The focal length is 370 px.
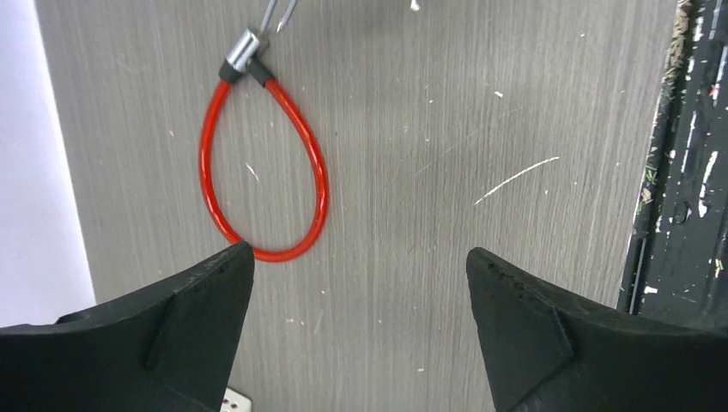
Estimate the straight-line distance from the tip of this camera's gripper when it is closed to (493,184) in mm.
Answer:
223

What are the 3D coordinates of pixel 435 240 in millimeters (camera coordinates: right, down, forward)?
(71, 32, 365)

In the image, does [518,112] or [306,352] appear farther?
[306,352]

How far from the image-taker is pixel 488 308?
0.399 ft

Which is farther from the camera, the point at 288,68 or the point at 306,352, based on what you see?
the point at 306,352

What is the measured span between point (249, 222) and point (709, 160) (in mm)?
431

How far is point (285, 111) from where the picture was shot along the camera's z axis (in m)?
0.376

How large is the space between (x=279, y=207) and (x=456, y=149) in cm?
20.5

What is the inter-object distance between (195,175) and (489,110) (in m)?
0.346

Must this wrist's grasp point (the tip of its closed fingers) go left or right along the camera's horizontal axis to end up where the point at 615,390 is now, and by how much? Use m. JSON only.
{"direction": "right", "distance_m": 0.045}

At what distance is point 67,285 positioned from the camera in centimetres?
56.8

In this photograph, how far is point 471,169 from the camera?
0.337 m

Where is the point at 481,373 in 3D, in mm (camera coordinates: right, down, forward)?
(122, 172, 383)

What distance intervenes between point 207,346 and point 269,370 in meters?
0.431

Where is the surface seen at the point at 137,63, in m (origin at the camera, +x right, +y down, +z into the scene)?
(-0.274, -0.175, 0.445)

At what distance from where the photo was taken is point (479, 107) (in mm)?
322

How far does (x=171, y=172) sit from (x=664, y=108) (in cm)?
50.9

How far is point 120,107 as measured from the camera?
1.550ft

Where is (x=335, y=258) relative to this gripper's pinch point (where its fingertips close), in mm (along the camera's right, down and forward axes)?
(-29, 38, 262)

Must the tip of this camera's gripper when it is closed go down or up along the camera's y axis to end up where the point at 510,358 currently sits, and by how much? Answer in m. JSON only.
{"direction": "down", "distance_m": 0.024}

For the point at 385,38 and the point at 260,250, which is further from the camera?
the point at 260,250

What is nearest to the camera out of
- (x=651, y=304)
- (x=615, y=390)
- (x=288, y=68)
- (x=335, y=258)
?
(x=615, y=390)

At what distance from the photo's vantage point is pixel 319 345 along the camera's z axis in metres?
0.450

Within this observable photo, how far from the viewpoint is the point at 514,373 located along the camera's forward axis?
0.101 meters

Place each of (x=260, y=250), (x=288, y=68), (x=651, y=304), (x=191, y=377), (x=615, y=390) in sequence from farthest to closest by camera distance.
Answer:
(x=260, y=250) → (x=288, y=68) → (x=651, y=304) → (x=191, y=377) → (x=615, y=390)

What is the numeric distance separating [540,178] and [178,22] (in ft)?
1.355

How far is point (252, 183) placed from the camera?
0.426m
